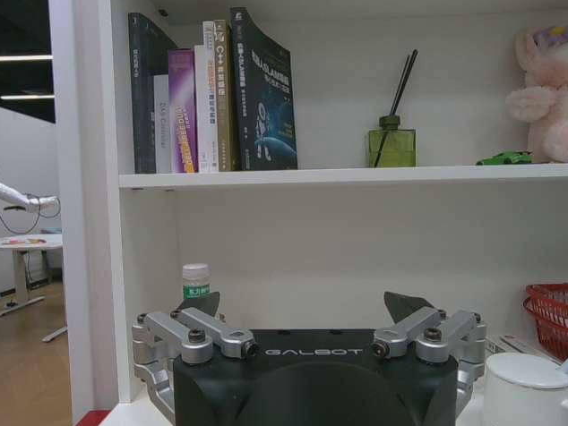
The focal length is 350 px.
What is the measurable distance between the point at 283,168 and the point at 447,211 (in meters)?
0.352

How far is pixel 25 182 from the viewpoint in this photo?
425.7 cm

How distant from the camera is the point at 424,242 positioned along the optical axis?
725 millimetres

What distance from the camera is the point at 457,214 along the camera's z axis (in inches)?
28.33

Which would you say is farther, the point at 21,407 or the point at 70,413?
the point at 21,407

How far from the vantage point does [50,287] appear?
4317 mm

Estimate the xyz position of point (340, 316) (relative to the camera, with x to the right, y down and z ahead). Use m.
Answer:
(0.120, 0.219, 0.739)

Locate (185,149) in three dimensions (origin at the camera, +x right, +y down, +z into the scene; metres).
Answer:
(-0.158, -0.101, 0.567)

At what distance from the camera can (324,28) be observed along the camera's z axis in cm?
71.3

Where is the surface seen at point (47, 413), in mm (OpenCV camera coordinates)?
(-1189, 1014, 1749)

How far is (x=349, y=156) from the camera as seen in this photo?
725 millimetres

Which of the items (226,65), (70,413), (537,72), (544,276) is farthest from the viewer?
(70,413)

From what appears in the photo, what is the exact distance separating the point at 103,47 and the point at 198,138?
196 mm

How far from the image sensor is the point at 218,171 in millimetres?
547

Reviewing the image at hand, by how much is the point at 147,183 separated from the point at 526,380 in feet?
1.694

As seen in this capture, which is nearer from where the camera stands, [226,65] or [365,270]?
[226,65]

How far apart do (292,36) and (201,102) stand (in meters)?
0.284

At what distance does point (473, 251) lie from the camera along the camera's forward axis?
72.1 cm

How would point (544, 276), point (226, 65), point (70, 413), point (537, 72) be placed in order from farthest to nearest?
point (70, 413) → point (544, 276) → point (537, 72) → point (226, 65)

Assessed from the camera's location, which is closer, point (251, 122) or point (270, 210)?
point (251, 122)

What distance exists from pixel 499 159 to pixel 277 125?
0.365m

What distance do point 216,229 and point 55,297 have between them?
158.31 inches

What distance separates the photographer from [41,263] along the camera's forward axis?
4.316 metres
